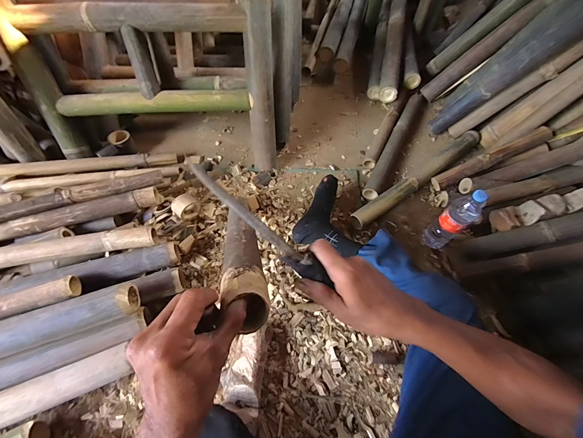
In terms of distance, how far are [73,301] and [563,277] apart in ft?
3.897

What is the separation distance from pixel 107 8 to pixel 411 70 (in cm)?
109.5

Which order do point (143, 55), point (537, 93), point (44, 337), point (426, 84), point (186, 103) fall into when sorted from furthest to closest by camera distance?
point (426, 84), point (537, 93), point (186, 103), point (143, 55), point (44, 337)

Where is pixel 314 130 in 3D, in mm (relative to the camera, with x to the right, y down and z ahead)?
(96, -366, 1145)

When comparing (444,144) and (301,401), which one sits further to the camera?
(444,144)

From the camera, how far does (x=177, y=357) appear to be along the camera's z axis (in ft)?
0.741

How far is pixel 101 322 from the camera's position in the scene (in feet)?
2.020

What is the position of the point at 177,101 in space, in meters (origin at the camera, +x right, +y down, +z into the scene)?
(-0.349, -0.359, 0.847)

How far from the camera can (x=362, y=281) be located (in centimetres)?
31.8

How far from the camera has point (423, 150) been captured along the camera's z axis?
3.620ft

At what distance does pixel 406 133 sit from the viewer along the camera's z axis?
3.507ft

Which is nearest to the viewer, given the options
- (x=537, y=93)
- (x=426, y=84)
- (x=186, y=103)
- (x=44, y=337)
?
(x=44, y=337)

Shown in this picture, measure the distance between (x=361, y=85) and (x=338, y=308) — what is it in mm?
1287

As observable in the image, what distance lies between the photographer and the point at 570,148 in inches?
34.81

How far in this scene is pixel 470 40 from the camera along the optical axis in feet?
3.785

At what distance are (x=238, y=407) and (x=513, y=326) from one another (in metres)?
0.675

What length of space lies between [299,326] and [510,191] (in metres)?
0.743

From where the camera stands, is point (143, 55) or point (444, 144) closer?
point (143, 55)

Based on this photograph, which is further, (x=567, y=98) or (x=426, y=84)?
(x=426, y=84)

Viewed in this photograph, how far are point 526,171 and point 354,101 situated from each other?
0.708 m

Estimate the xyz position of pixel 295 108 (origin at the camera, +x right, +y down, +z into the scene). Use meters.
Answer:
(0.020, -0.485, 1.218)

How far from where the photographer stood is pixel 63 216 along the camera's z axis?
0.757m

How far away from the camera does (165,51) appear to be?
0.828m
